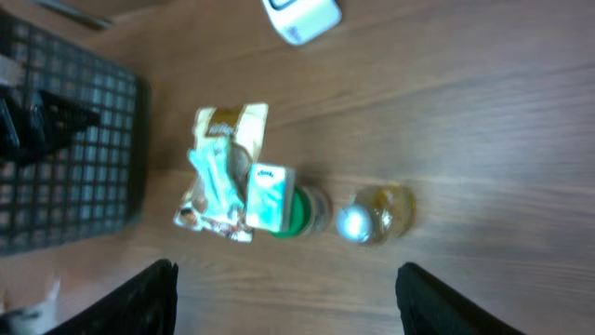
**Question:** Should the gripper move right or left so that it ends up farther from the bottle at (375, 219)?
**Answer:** Left.

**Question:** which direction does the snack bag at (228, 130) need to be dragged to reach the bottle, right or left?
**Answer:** Right.

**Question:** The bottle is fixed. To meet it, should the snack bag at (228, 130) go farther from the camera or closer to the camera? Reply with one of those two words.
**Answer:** Closer.

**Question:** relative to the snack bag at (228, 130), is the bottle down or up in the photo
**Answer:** Down.

